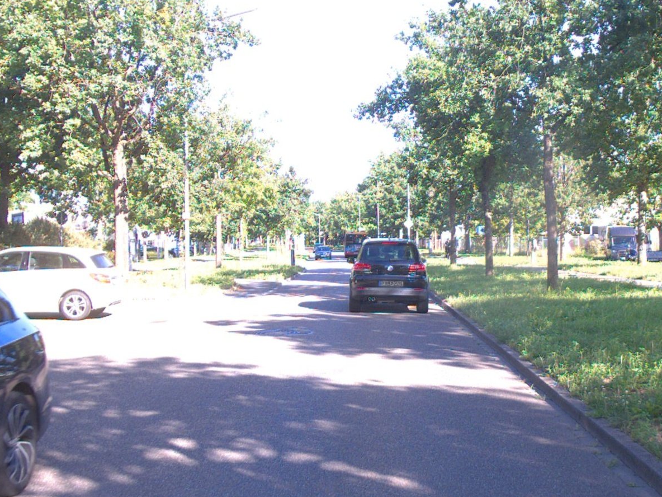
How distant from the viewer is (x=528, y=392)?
9.51m

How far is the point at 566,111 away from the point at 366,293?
5.70 metres

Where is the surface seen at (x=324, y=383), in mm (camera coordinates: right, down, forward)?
(-73, 1446, 10229)

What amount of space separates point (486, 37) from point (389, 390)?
11.7 metres

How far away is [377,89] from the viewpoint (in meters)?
33.1

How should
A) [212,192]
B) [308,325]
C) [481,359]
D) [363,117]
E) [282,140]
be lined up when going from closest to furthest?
1. [481,359]
2. [308,325]
3. [363,117]
4. [212,192]
5. [282,140]

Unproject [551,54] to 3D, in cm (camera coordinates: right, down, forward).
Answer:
(510, -431, 2061)

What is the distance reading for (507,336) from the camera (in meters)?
13.5

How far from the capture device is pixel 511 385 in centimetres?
1007

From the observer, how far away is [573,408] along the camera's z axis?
847cm

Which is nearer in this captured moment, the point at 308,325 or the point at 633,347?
the point at 633,347

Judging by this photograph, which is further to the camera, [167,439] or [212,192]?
[212,192]

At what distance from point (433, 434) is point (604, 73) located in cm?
1470

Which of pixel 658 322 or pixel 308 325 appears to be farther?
pixel 308 325

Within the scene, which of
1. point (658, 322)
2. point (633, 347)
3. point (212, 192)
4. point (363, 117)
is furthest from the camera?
point (212, 192)

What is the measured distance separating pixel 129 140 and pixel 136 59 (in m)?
2.61

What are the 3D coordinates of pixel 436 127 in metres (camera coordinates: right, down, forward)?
(4.26, -4.63, 36.09)

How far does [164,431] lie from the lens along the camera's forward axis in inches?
304

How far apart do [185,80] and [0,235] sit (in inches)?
593

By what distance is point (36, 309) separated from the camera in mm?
6610

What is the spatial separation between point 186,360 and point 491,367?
429cm

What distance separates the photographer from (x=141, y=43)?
25205 millimetres

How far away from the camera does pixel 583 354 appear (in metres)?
10.9
